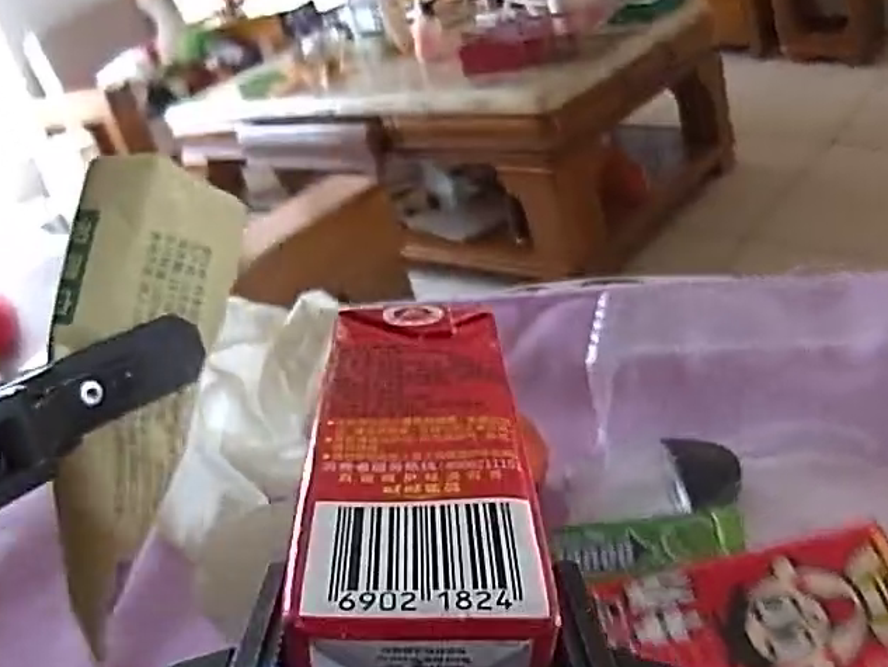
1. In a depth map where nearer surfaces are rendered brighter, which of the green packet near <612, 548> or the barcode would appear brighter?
The barcode.
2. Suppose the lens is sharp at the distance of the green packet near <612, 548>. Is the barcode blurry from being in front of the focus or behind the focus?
In front of the focus.
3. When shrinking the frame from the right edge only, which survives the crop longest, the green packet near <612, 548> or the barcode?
The barcode.
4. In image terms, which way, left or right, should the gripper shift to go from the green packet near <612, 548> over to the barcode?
Left.
